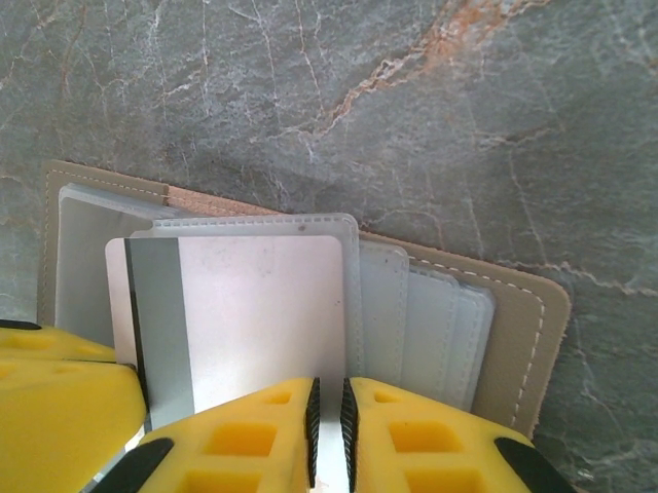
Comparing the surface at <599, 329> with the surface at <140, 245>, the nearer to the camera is the surface at <599, 329>.
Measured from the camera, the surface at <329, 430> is 9.3cm away.
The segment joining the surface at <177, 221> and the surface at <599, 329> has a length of 8.9cm.
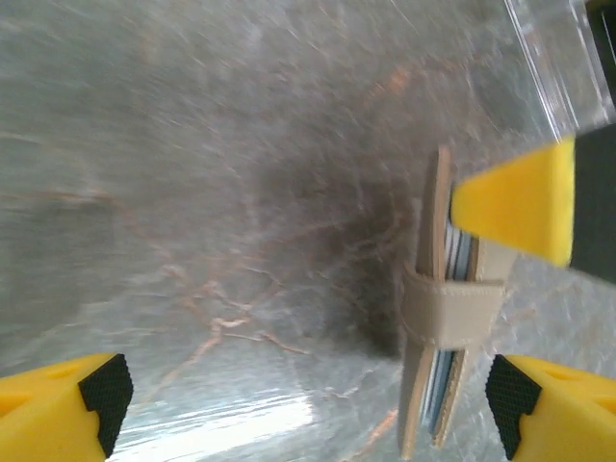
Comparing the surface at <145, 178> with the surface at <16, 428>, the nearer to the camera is the surface at <16, 428>.
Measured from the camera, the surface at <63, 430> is 7.1cm away.
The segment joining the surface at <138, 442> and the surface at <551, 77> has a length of 33.7cm.
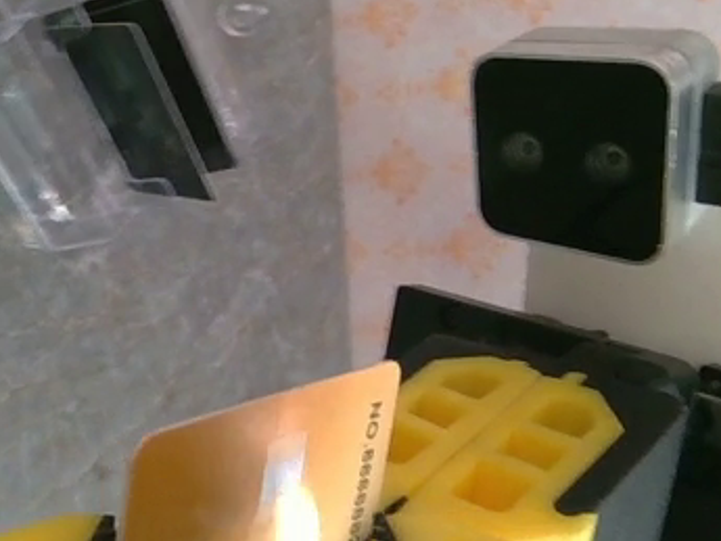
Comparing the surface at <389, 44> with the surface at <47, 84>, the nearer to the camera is the surface at <47, 84>.
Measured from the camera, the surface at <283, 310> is 58.8cm away.
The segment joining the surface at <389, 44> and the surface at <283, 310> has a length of 28.8cm.
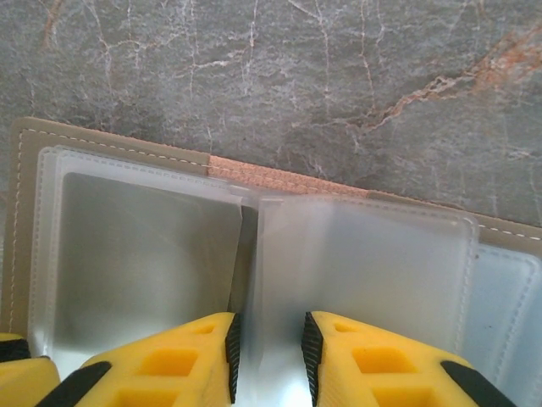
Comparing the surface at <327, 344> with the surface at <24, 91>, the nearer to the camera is the surface at <327, 344>.
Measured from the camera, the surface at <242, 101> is 9.0cm away.
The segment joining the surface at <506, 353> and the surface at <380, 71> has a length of 8.0cm.
